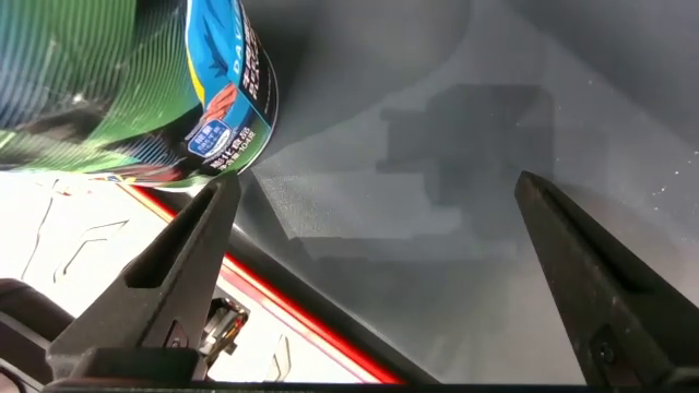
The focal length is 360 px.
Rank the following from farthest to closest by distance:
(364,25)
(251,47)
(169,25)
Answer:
1. (364,25)
2. (251,47)
3. (169,25)

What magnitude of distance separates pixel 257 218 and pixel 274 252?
0.60 inches

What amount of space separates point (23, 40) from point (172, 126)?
0.118 ft

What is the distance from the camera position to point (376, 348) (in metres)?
0.140

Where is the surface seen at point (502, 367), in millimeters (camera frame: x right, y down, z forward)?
(61, 67, 145)

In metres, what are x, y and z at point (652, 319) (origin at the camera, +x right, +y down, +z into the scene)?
(0.059, 0.023, 0.071)

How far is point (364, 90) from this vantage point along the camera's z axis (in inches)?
5.61

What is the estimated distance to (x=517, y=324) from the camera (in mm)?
143

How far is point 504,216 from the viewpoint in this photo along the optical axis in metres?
0.141

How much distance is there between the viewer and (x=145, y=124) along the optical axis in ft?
0.246

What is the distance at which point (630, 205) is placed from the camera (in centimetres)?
14.4

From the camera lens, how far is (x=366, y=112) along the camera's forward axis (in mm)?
143

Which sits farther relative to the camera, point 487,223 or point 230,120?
point 487,223

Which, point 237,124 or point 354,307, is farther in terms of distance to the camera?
point 354,307

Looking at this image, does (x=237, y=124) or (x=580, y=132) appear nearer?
(x=237, y=124)

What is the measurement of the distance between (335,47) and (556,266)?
109mm

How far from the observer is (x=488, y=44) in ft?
0.471

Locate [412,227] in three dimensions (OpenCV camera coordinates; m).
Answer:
(0.024, 0.011, 0.143)

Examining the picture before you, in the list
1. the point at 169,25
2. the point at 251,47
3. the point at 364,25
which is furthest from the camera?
the point at 364,25

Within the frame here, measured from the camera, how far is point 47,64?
5.1 cm

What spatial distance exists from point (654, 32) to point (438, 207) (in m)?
0.112

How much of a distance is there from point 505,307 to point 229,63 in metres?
0.131

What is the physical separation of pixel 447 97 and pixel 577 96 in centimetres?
5.3
